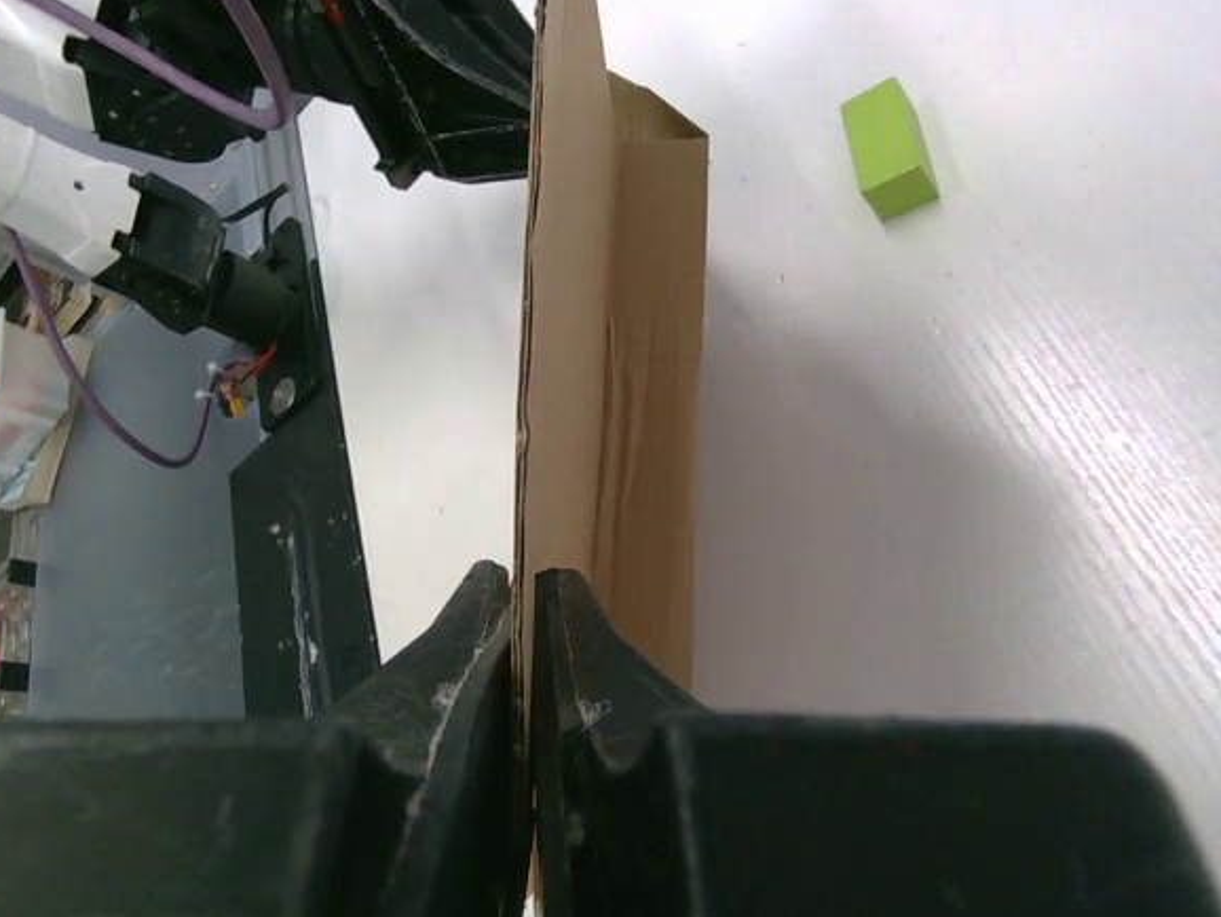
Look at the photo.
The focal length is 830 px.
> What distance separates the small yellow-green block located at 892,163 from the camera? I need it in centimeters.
33.5
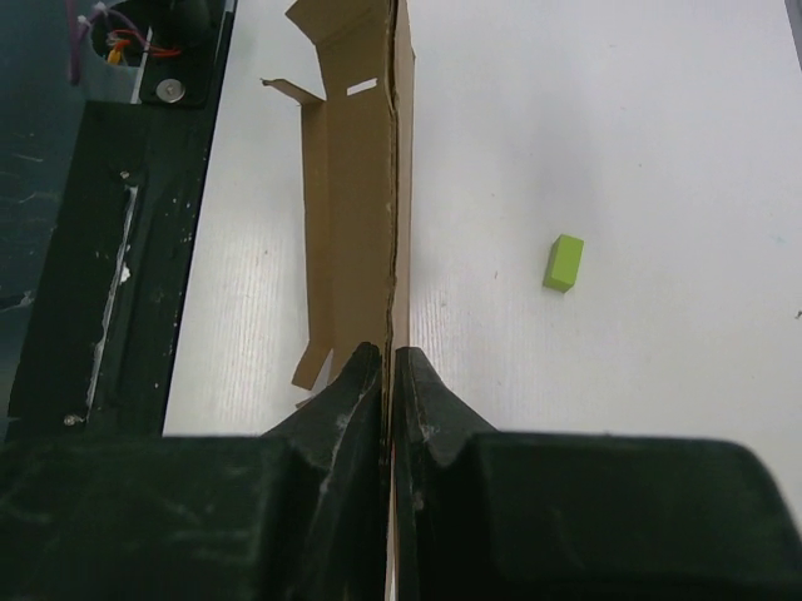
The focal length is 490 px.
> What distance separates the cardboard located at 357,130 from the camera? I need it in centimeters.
27.7
